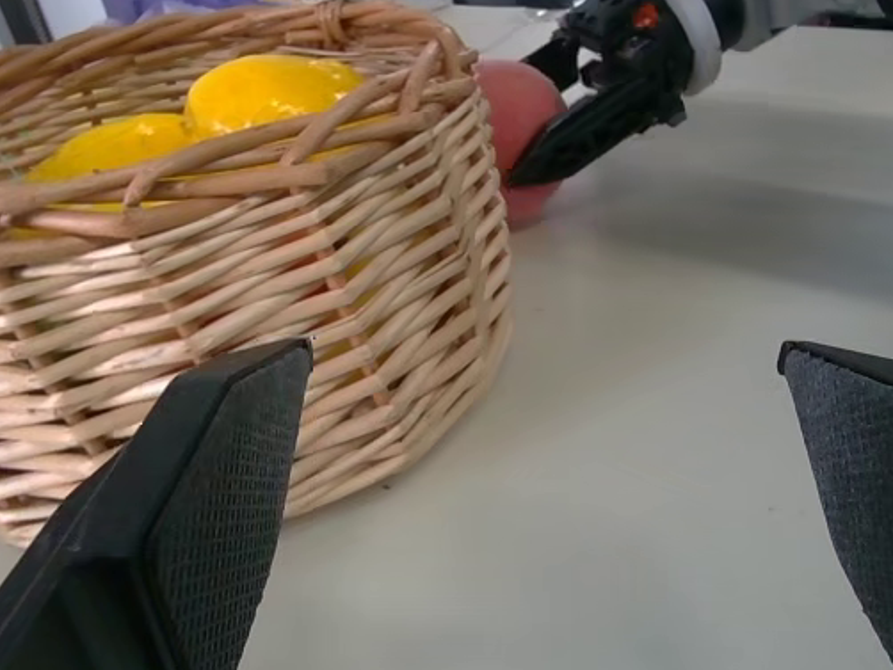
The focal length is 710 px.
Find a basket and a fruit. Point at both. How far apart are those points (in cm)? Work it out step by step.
Basket: pixel (59, 311), depth ~ 14.5 cm
Fruit: pixel (253, 89), depth ~ 22.6 cm
Offset in the image plane ~ 7.3 cm
Depth offset = 22.6 - 14.5 = 8.1 cm
Straight-line distance = sqrt(offset in the image plane**2 + depth offset**2) = sqrt(7.3**2 + 8.1**2) = 10.9 cm
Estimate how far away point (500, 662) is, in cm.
15.8
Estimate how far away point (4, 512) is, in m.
0.18
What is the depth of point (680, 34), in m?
0.30
